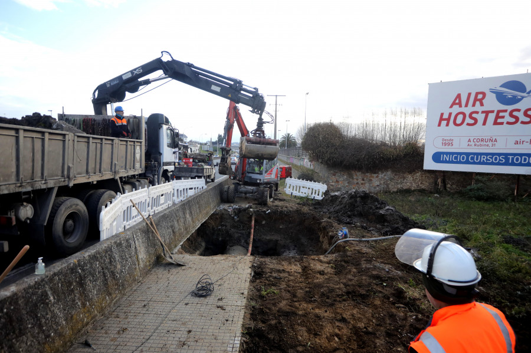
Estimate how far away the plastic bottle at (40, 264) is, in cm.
271.1
